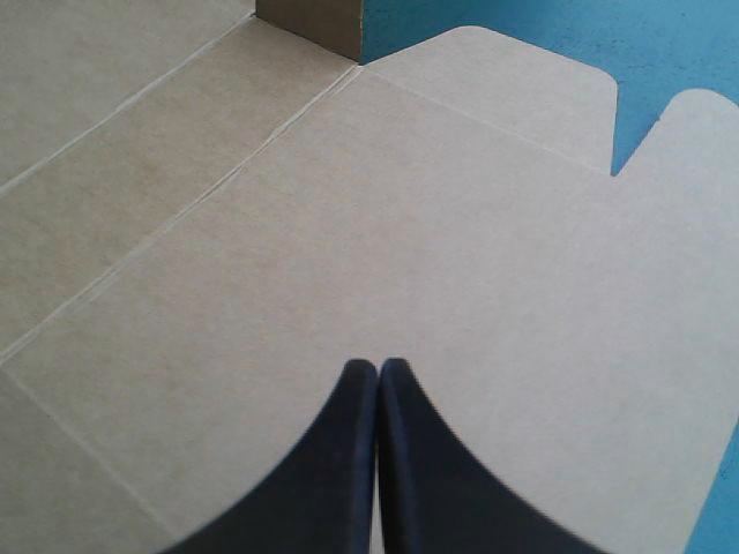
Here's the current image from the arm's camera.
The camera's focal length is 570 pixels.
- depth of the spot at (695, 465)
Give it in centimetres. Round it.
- approx. 24 centimetres
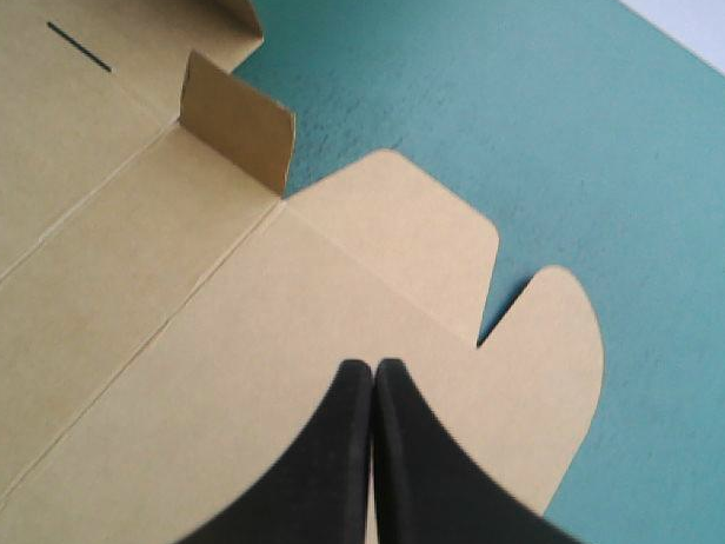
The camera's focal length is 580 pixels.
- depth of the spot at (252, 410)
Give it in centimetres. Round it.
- approx. 39 centimetres
